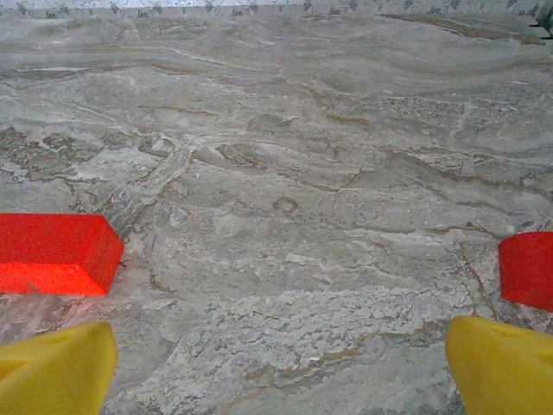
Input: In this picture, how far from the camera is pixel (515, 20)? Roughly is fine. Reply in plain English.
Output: 13 inches, roughly.
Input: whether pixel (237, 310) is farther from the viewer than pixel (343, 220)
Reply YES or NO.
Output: NO
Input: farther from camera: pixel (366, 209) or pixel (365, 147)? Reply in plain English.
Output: Pixel (365, 147) is further away.
